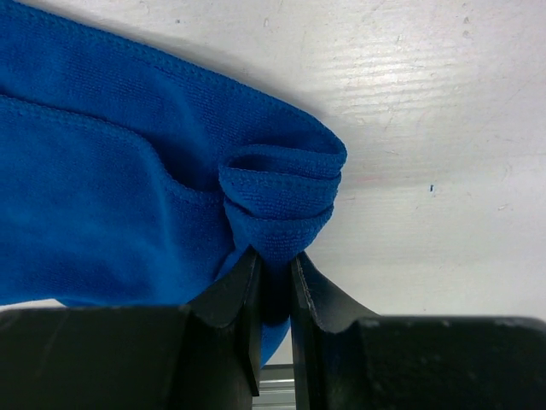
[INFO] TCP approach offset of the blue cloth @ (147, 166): 3.6 cm
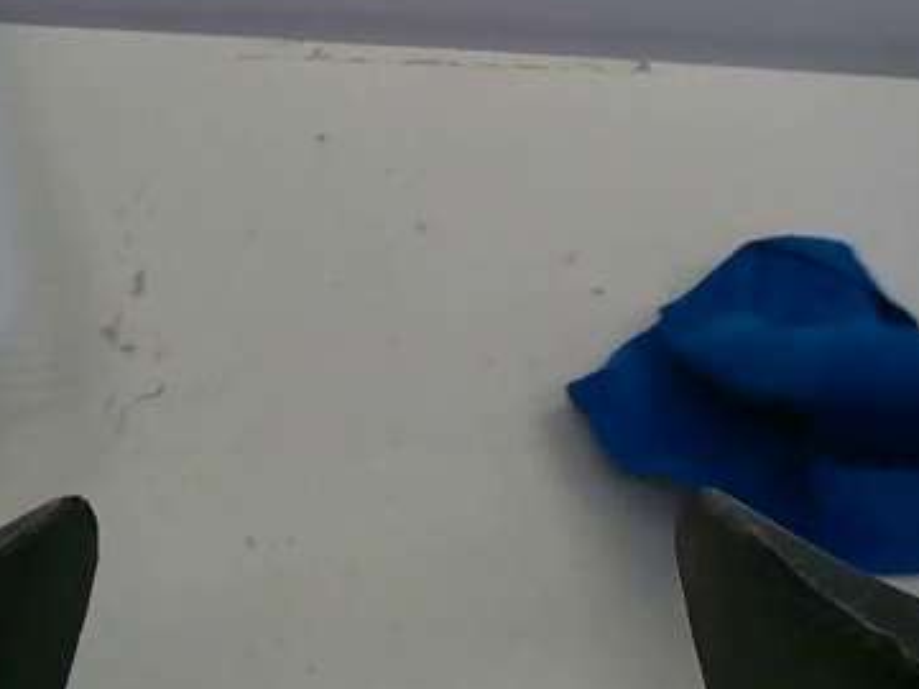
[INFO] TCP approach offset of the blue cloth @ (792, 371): 18.6 cm
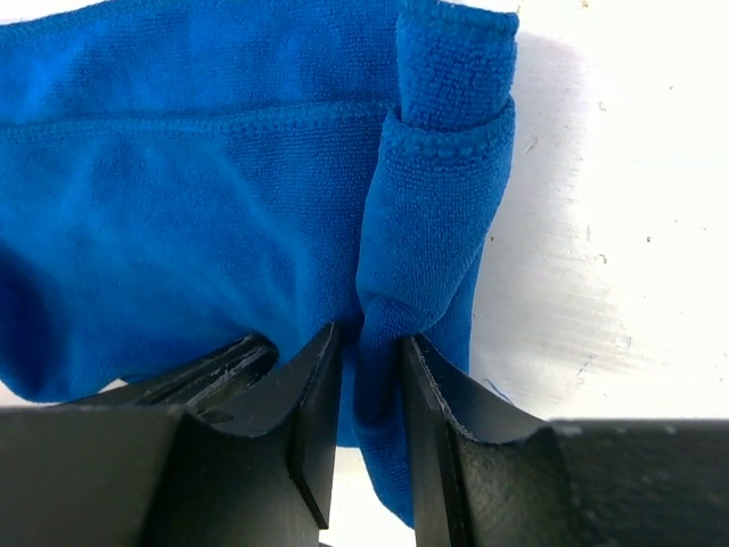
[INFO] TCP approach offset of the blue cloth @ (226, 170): 3.6 cm
